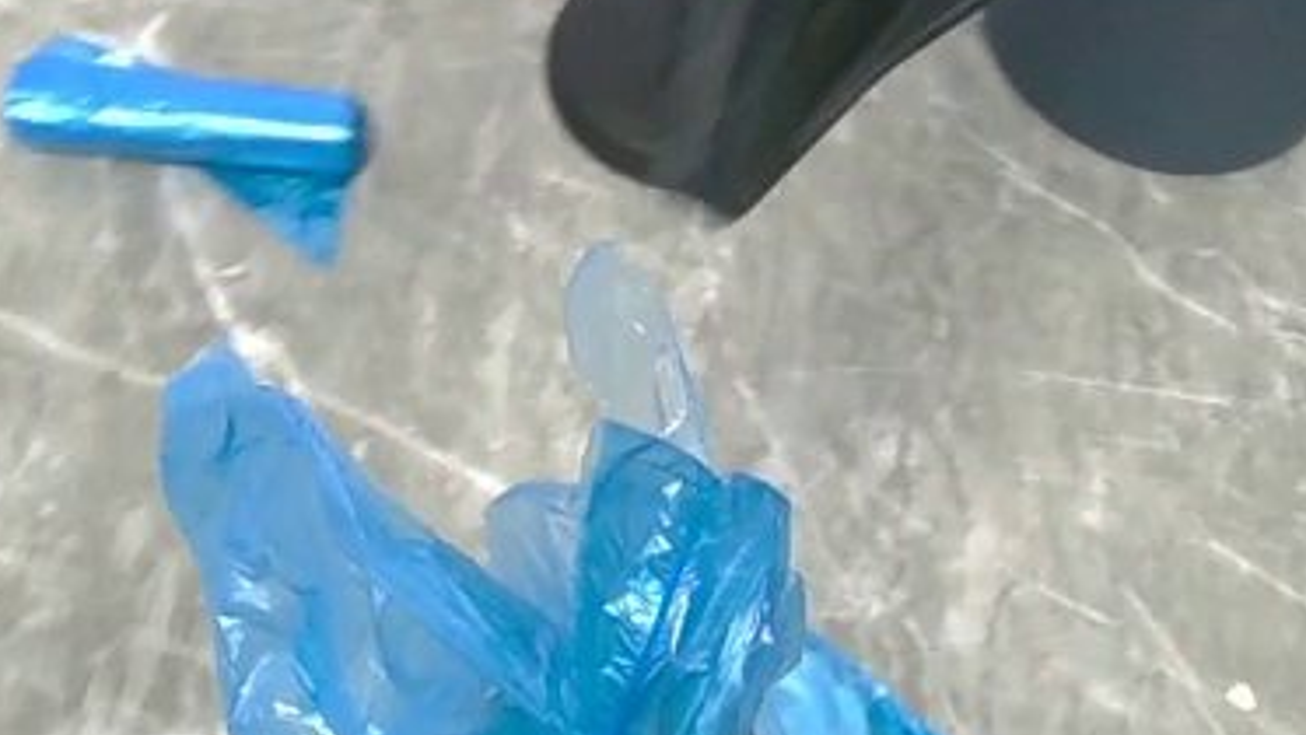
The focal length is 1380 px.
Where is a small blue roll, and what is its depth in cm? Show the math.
Pixel: (78, 96)
Opposite edges: (9, 86), (366, 137)
Span in pixels = sqrt((366 - 9)^2 + (137 - 86)^2) = 361 px
Actual span ≈ 12.3 cm
Distance = focal length * actual span / span in pixels = 1380 * 12.3 / 361 = 47.0 cm
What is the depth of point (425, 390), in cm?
47.6
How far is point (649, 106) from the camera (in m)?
0.515
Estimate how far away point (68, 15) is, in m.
0.514
